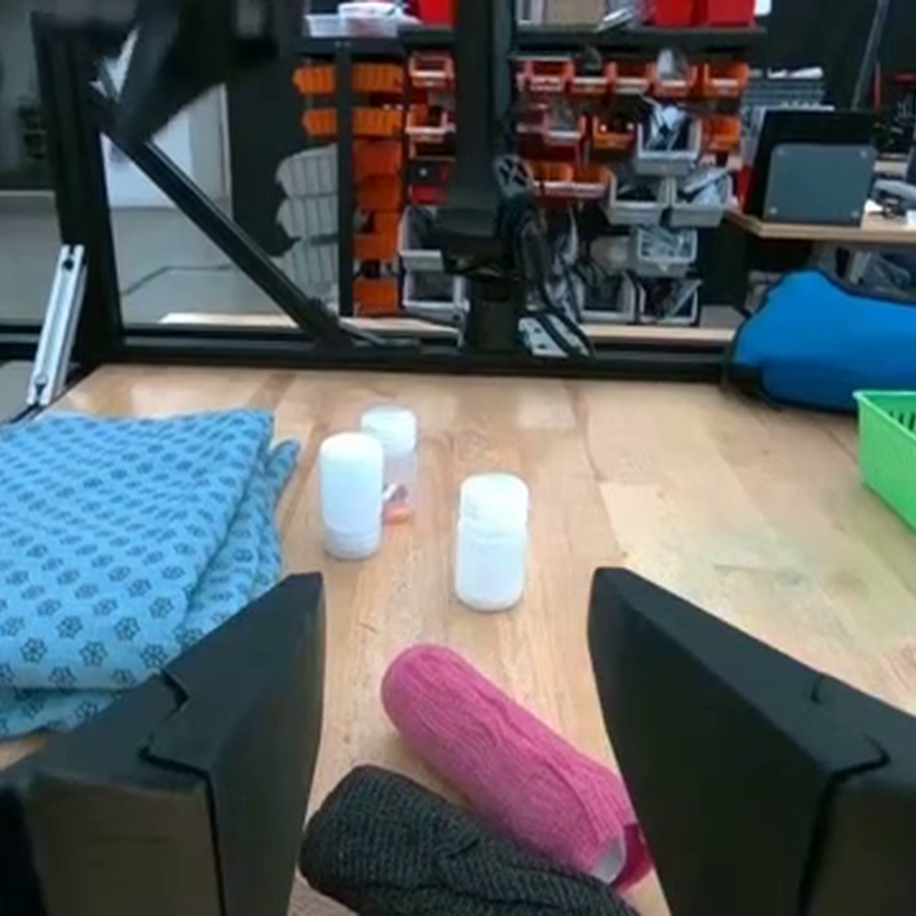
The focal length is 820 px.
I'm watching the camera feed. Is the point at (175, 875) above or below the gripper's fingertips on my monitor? In the 2D image, the point at (175, 875) is below the gripper's fingertips.
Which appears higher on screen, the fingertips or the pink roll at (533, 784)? In the frame, the fingertips appear higher than the pink roll at (533, 784).
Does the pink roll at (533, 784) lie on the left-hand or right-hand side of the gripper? Right for the pink roll at (533, 784).
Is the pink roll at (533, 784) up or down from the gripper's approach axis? Move down.
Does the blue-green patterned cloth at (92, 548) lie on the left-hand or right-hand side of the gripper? Left for the blue-green patterned cloth at (92, 548).
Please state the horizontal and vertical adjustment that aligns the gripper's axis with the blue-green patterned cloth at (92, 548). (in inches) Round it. You'd move 5 in left and 4 in down.
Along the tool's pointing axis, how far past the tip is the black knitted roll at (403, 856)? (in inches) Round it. 3 in in the pointing direction.
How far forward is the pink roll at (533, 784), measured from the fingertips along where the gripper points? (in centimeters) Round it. 11 cm or so.
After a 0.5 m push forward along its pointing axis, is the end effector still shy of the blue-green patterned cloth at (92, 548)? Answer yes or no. No.
